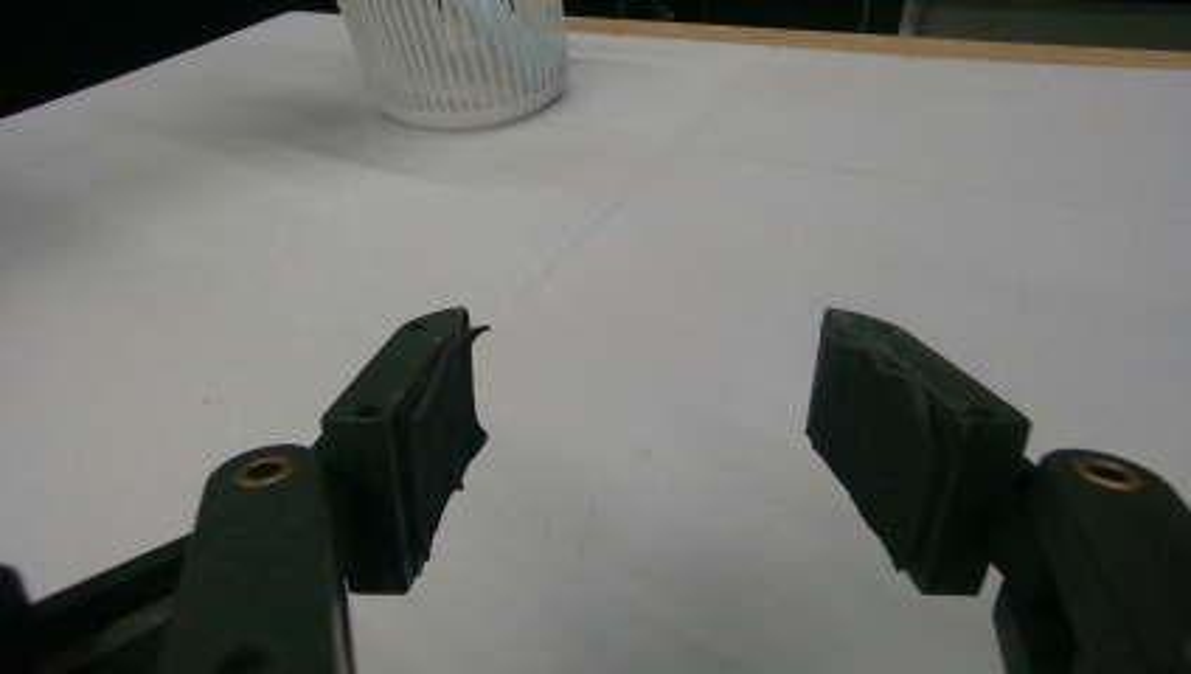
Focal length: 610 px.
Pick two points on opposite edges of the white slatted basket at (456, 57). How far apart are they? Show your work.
Actual size ≈ 11.6 cm
Edge pixels: (360, 64), (566, 64)
Size in pixels = 566 - 360 = 206 px
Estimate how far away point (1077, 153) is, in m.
0.261
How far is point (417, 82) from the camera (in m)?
0.329
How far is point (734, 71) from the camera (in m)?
0.369
